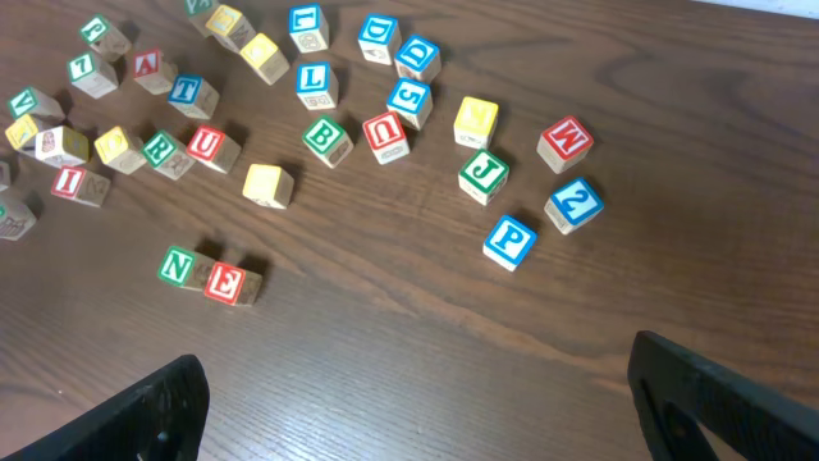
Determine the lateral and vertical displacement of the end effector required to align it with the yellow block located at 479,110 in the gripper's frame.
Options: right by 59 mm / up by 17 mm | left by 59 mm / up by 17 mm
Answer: right by 59 mm / up by 17 mm
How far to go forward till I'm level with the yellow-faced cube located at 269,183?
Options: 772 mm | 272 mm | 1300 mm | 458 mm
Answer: 272 mm
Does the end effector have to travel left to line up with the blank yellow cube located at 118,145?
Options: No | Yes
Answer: Yes
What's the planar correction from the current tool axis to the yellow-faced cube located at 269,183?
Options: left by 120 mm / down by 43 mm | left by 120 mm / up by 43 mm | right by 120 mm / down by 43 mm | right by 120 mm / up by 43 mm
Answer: left by 120 mm / down by 43 mm
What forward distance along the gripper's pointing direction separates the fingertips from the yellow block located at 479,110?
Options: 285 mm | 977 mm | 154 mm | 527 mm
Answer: 285 mm
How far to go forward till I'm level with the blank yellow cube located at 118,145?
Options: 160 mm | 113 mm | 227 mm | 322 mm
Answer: 322 mm
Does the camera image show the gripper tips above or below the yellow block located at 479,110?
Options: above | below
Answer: below
